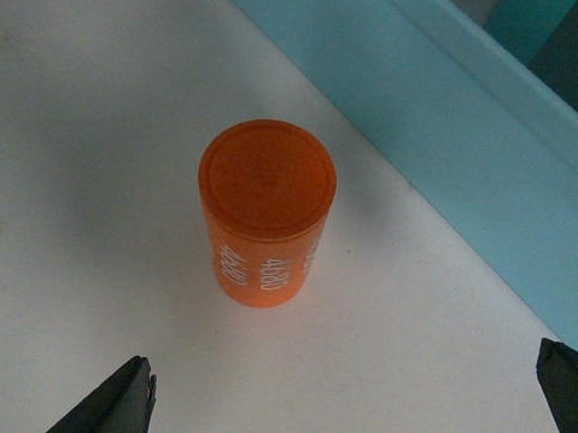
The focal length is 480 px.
For the fingers to point straight at the orange cylinder, how much horizontal and vertical travel is needed?
1.5 cm to the left and 1.1 cm up
Does the blue box at (566, 217) lie left or right of the jaws?
right
Approach-axis distance from fingertips to the blue box at (566, 217), please.
approx. 8.6 cm
